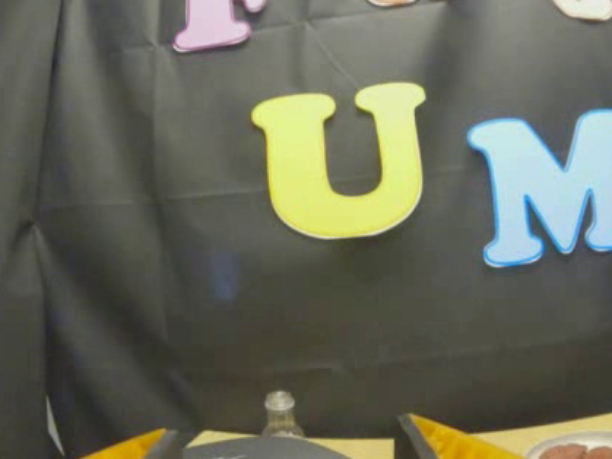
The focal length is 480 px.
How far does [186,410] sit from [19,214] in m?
0.66

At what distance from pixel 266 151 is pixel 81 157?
1.581ft

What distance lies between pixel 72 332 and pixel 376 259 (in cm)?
74.9

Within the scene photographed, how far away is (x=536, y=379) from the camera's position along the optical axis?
0.82 m

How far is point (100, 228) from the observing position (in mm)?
1024

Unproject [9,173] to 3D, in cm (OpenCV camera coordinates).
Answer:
(-71.9, -14.4, 96.1)

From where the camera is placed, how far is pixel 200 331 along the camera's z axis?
0.96 metres

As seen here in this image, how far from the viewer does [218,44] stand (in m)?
1.03

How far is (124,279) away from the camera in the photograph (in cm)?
100.5

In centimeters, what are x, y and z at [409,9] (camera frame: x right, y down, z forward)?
(24.7, -57.3, 95.1)

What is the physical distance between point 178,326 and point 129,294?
0.483 ft

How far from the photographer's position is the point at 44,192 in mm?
1054

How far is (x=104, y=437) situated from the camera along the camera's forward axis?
100.6cm

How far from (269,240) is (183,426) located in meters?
0.53

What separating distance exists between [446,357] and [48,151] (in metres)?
1.09

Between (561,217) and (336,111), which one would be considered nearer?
(561,217)

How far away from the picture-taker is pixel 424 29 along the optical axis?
3.081 ft

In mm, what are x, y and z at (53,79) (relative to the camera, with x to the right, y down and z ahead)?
(-706, -466, 1103)

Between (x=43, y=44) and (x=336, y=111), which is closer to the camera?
(x=336, y=111)

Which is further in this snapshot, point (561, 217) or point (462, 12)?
point (462, 12)

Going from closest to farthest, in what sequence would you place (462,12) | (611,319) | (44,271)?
(611,319) < (462,12) < (44,271)

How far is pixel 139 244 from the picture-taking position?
1.00 metres

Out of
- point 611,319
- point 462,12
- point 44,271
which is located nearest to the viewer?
point 611,319
